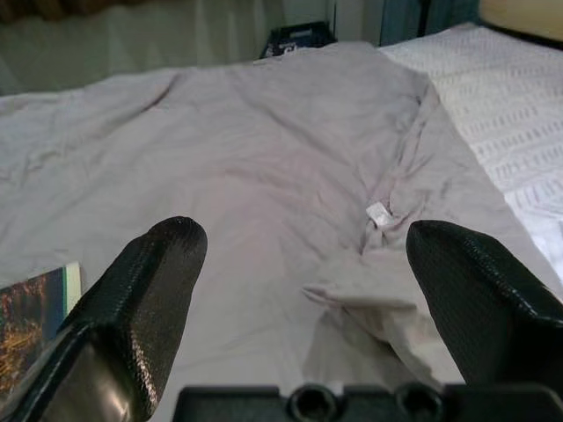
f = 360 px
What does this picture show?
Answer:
A gripper with two dark fingers is held over a rumpled, pale grey sheet, with a white textured fabric off to the right and part of a book-like item at the left edge.
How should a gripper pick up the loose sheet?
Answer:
Pinch a raised fold gently.
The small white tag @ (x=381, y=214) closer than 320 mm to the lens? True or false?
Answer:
False
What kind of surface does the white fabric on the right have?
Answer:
A raised, woven-looking texture in rows.
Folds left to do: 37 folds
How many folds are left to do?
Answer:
There are 37 folds left to do.
